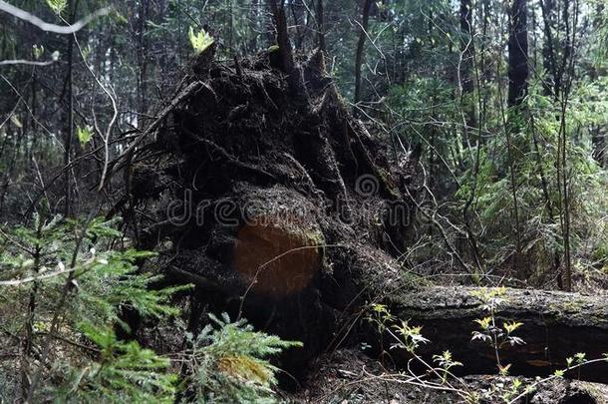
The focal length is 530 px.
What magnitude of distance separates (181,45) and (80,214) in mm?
4317

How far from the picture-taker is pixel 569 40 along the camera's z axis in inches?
249

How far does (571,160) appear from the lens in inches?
266

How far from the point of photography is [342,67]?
10.4 m

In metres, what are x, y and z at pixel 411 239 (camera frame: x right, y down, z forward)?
(1.16, 0.41, 5.75)

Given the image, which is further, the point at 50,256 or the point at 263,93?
the point at 263,93

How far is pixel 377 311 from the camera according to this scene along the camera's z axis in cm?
388

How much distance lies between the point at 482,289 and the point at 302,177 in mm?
1662

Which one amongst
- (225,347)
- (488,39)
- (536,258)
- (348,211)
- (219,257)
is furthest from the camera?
(488,39)

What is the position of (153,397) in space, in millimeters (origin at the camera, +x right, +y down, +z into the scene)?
(-531, 692, 1878)

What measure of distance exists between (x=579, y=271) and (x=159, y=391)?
556 centimetres

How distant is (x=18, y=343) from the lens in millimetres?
2428

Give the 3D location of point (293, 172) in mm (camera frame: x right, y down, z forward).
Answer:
(-85, -244, 4332)

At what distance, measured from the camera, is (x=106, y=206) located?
297 inches

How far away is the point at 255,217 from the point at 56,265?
1468mm

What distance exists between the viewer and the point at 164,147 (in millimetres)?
4113

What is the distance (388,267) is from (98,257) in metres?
2.66

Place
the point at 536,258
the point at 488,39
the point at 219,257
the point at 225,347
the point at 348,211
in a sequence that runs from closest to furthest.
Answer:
the point at 225,347, the point at 219,257, the point at 348,211, the point at 536,258, the point at 488,39

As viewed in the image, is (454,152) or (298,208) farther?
(454,152)

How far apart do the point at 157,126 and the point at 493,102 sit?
9879 millimetres

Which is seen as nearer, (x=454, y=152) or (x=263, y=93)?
(x=263, y=93)

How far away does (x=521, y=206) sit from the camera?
681 centimetres

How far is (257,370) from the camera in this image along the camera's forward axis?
96.2 inches
